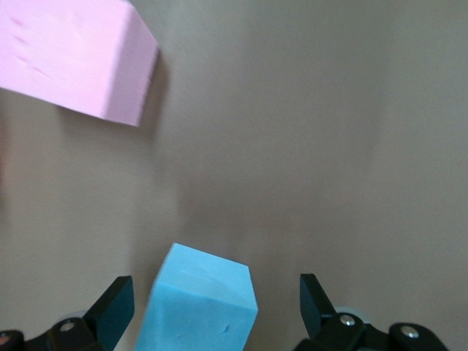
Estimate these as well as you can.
In image coordinates where x increases rightward, what sign, positive or negative, does the horizontal displacement from the blue block at column 202, row 308 to the pink block at column 80, row 55 have?
(A) positive
(B) negative
Answer:
B
From the camera's view, the space between the blue block at column 202, row 308 and the pink block at column 80, row 55 lies on which side of the pink block at column 80, row 55, left or right?
(A) left
(B) right
Answer:
B
